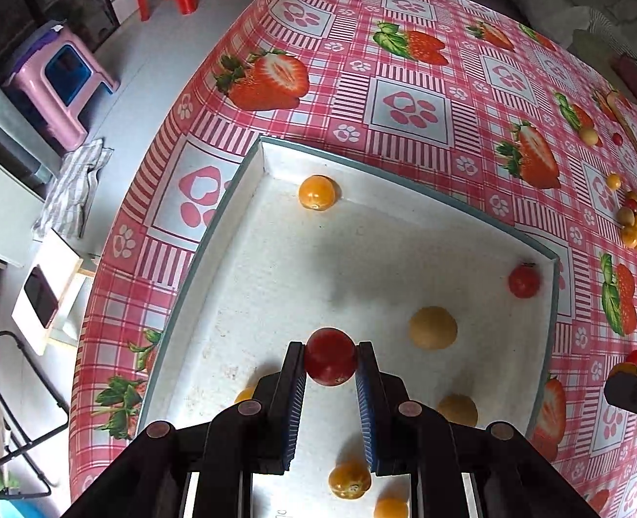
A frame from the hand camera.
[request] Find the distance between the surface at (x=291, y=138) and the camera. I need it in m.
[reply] 0.207 m.
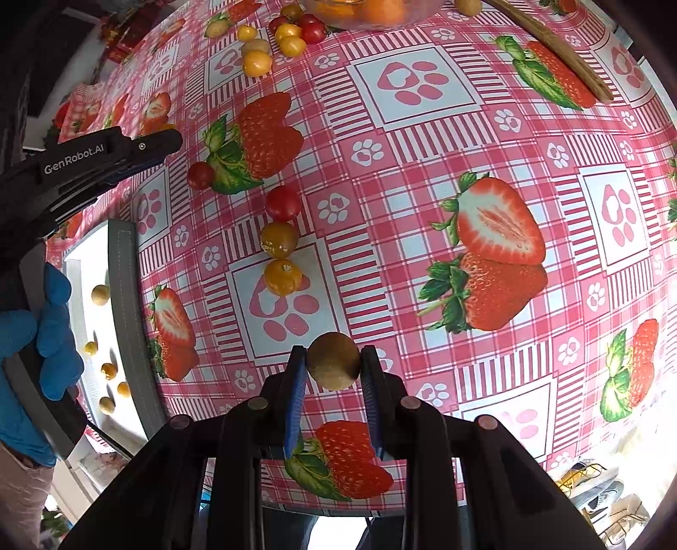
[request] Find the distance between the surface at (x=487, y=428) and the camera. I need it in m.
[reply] 0.060 m.
